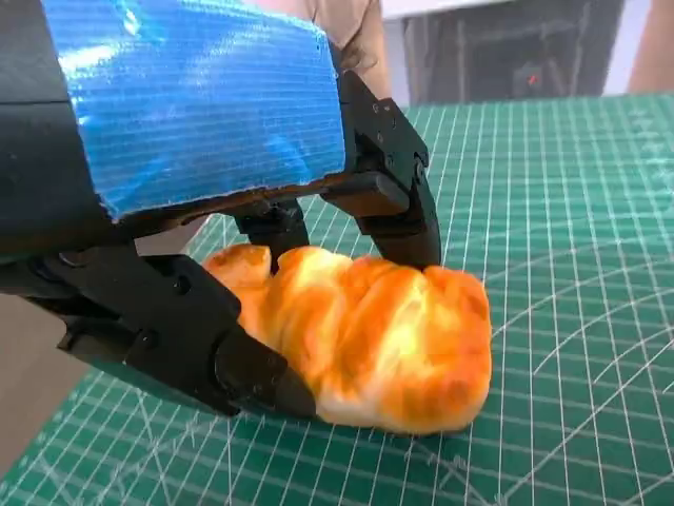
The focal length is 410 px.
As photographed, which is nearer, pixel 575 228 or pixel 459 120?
pixel 575 228

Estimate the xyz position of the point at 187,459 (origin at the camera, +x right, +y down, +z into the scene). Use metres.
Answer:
(-0.055, 0.076, 0.153)

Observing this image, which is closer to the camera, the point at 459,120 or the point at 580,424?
the point at 580,424

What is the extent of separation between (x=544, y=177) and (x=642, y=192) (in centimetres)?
4.6

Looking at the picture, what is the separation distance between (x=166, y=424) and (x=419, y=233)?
12.5 cm

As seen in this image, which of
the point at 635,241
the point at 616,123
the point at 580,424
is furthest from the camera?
the point at 616,123

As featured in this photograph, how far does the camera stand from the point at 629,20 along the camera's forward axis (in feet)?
2.799

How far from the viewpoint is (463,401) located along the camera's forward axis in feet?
0.385

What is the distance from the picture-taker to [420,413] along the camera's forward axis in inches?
4.64

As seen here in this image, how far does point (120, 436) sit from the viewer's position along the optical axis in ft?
0.541

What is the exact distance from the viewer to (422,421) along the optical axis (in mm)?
118

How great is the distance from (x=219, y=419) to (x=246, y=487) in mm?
30

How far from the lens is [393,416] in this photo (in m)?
0.120

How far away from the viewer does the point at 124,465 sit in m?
0.155

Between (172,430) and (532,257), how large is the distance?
0.173 m

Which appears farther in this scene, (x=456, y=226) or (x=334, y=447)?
(x=456, y=226)

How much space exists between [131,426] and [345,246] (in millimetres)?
129

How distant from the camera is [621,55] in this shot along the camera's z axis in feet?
2.971

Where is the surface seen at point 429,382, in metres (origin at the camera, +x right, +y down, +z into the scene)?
(0.027, 0.036, 0.119)

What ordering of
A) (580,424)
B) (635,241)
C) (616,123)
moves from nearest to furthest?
1. (580,424)
2. (635,241)
3. (616,123)

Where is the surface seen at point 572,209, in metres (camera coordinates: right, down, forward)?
(0.120, -0.024, 0.209)

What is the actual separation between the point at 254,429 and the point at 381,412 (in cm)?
6.0

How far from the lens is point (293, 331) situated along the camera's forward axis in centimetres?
12.8
